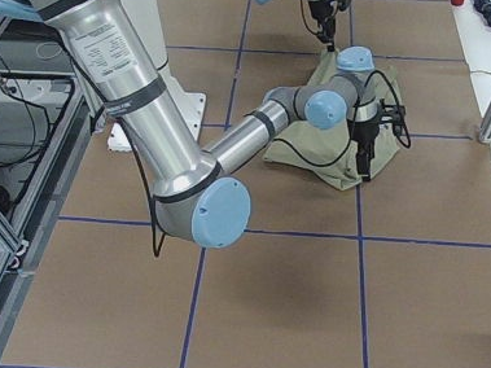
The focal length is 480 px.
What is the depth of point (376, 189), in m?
1.337
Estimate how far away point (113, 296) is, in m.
1.144
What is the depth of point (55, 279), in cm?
116.3
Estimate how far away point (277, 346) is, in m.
1.067
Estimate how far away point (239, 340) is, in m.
1.077
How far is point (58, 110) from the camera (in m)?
2.597
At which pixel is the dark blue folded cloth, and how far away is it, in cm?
(487, 8), 202.8 cm
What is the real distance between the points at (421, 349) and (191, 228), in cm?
61.0
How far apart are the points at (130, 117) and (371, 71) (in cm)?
54.7
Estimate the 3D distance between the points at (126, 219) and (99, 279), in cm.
18.6
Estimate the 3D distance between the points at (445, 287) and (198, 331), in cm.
59.7
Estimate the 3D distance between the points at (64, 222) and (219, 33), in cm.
96.6
